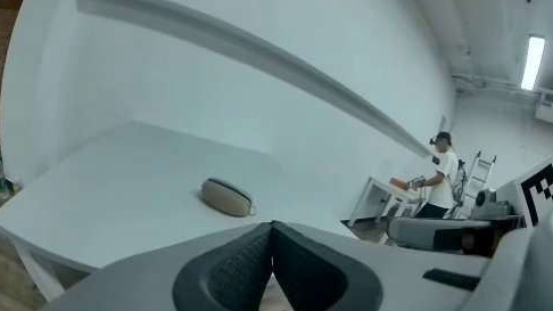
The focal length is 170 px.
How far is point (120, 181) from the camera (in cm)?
42.1
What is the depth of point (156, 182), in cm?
50.2
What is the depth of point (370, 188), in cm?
218.1
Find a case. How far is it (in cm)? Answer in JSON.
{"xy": [227, 197], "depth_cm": 47.8}
